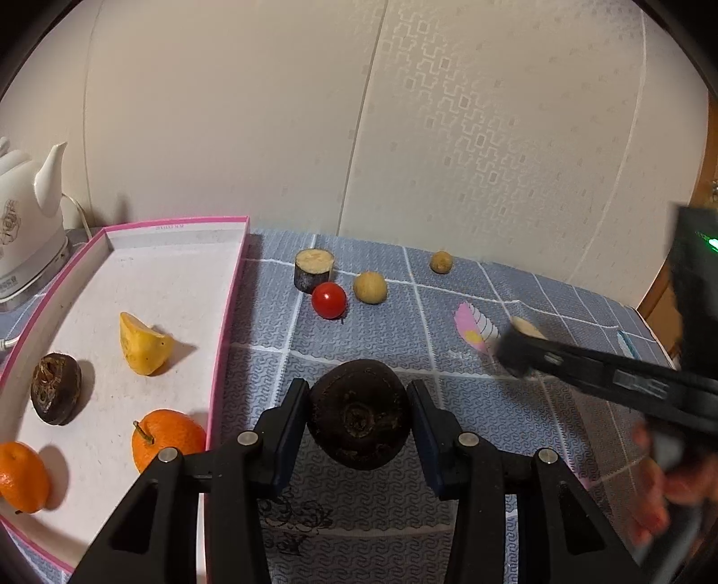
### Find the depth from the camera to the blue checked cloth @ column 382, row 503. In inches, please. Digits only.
4.5

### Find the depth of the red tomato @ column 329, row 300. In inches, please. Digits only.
7.7

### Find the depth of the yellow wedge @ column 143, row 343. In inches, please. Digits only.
4.7

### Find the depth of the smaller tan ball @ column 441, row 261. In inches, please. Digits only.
11.1

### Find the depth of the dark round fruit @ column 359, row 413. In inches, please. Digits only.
4.0

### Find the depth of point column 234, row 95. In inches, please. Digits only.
7.9

